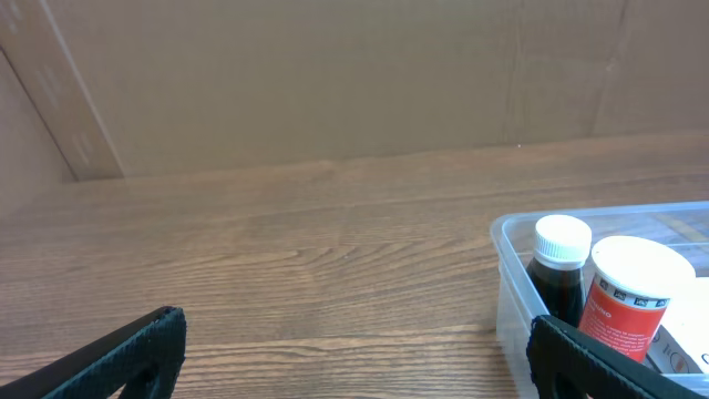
**Question:** Where's the container at (x=670, y=223) relative to the claw, left or right?
**Answer:** Pretty sure it's right.

**Question:** Check the distance from my fingertips to the round white cap at (x=562, y=245). Measure in cm.
**Answer:** 15.8 centimetres from the fingertips.

